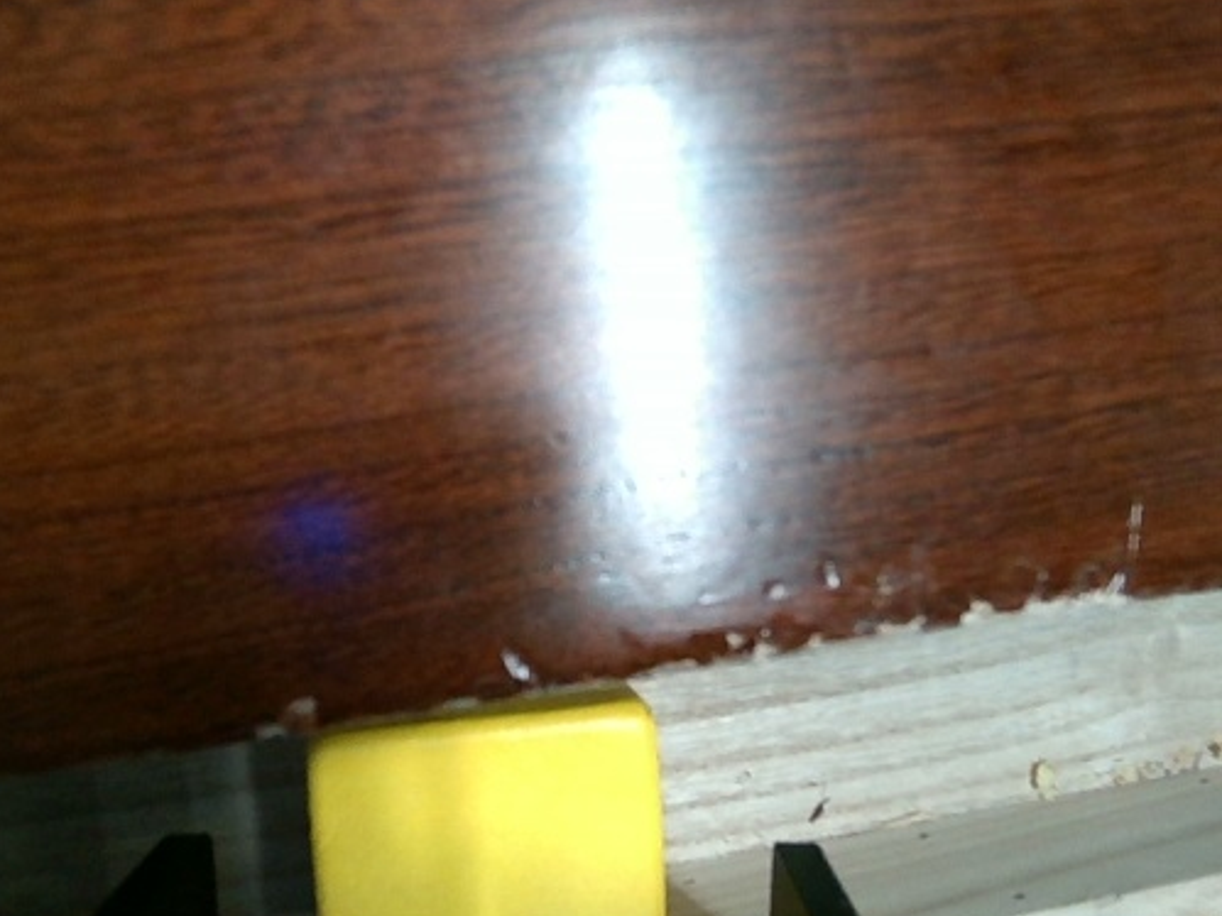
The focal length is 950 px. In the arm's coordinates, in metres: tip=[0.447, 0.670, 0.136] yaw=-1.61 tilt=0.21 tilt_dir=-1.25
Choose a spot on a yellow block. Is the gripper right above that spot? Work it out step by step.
Yellow block: pixel (486, 873)
Spot straight below the gripper: (502, 865)
Gap right in the picture ≈ -0.005 m
Gap up in the picture ≈ 0.011 m
Picture right, in the arm's axes = (cos(yaw), sin(yaw)) = (cos(-1.61), sin(-1.61)) = (-0.039, -0.999)
Picture up, in the arm's axes = (-sin(yaw), cos(yaw)) = (0.999, -0.039)
Move = gap right * picture right + gap up * picture up = -0.005 * (-0.039, -0.999) + 0.011 * (0.999, -0.039) = (0.011, 0.005) m
New position = tip + move = (0.447, 0.670) + (0.011, 0.005) = (0.458, 0.675) m
Distance to move = sqrt(0.011^2 + 0.005^2) = 0.012 m
Lined up (within 0.02 m)? 0.012 < 0.02, so yes
